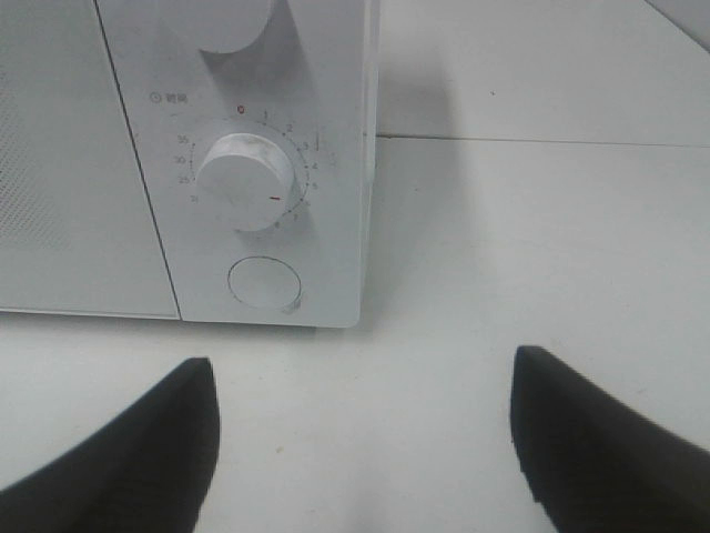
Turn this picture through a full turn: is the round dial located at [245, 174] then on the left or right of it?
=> left
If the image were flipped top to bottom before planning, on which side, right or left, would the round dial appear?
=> left
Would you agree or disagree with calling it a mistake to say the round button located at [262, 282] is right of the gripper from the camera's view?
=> agree
